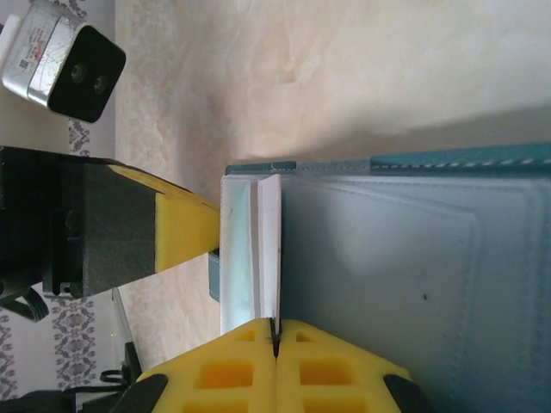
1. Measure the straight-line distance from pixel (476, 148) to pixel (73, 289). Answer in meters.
0.162 m
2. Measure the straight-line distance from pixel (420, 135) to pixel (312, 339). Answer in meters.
0.055 m
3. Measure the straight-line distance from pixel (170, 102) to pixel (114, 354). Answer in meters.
0.642 m
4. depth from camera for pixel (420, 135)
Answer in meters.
0.081 m
